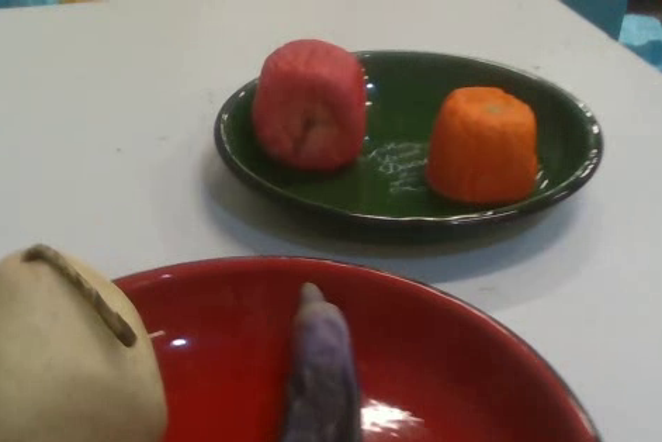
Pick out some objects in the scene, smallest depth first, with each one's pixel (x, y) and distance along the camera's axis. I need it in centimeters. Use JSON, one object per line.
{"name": "orange toy fruit", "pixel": [484, 149], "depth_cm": 45.9}
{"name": "red toy apple", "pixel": [308, 110], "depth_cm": 48.0}
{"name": "green oval plate", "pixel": [385, 187], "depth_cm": 49.3}

